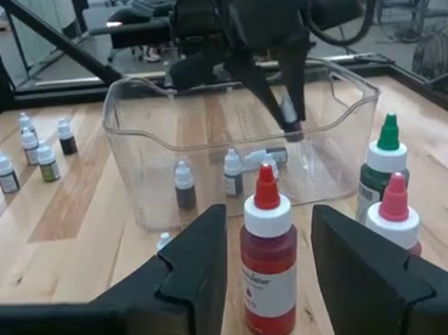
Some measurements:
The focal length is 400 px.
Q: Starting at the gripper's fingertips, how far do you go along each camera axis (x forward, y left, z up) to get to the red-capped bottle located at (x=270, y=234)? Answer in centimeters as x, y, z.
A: [11.1, -1.1, -2.8]
